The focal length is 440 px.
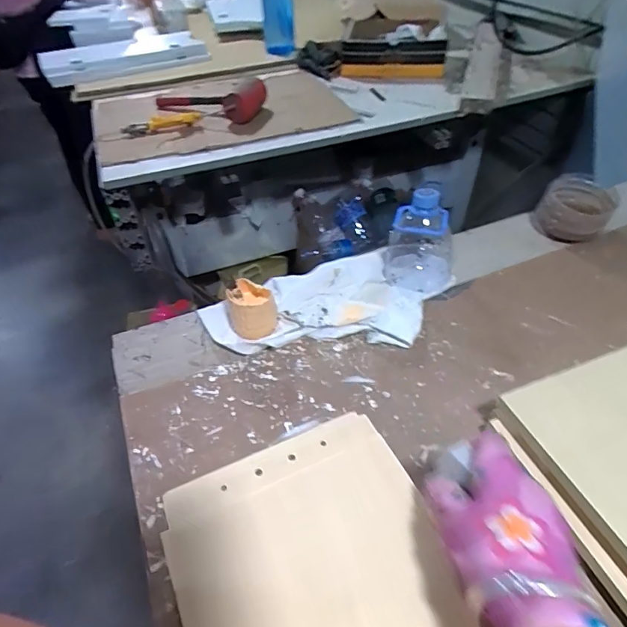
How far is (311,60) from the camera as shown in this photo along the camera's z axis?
1428mm

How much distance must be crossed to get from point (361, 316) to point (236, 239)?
1.113m

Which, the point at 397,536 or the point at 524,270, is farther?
the point at 524,270

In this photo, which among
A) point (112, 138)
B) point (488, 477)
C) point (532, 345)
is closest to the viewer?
point (488, 477)

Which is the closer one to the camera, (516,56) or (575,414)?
(575,414)

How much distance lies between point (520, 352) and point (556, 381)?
0.105 meters

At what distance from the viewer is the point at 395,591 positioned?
0.301m

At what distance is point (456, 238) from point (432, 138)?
26.91 inches

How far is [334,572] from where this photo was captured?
12.18 inches

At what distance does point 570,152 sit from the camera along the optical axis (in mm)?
1488

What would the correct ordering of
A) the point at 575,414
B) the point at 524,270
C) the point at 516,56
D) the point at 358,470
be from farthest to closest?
the point at 516,56 → the point at 524,270 → the point at 575,414 → the point at 358,470

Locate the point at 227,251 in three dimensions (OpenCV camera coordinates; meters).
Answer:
(-0.319, -0.226, 1.634)

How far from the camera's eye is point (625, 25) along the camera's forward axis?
118.8 centimetres

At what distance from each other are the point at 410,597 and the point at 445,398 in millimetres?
250

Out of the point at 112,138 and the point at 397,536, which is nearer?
the point at 397,536

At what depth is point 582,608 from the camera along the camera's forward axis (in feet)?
0.690

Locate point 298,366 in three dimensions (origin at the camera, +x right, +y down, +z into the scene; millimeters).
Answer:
(-19, 68, 549)

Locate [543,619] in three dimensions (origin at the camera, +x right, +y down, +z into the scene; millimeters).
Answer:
(106, 142, 202)

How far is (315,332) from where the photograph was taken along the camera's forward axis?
1.894 ft

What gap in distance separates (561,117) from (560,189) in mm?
851

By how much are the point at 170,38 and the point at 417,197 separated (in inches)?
58.45

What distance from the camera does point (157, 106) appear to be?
4.121 feet

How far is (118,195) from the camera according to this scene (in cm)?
102.6
